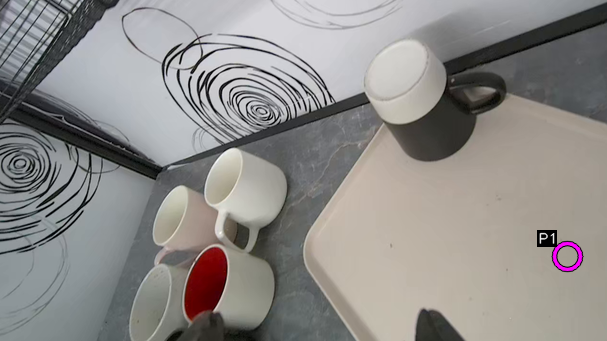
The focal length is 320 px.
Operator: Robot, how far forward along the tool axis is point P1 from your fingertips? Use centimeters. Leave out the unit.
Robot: 11.9
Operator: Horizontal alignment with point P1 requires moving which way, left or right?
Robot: right
